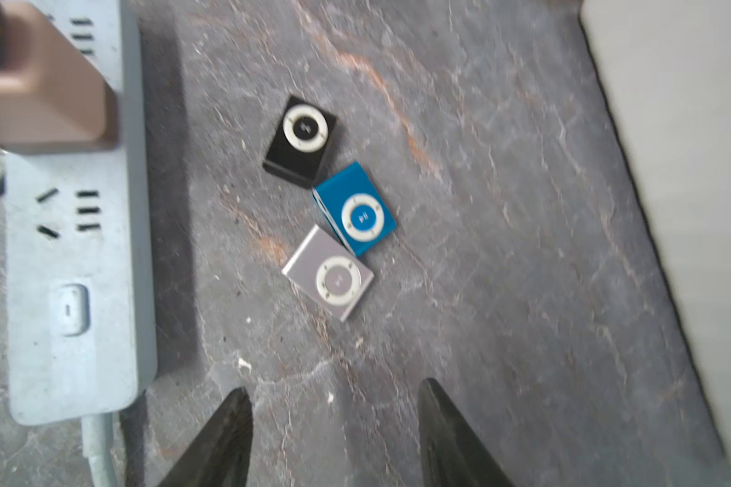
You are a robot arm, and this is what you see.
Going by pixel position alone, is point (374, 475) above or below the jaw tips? Below.
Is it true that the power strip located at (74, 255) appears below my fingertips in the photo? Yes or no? No.
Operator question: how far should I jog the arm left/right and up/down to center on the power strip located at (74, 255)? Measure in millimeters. Left by 101 millimeters, up by 27 millimeters.
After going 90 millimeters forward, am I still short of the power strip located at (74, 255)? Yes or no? No.
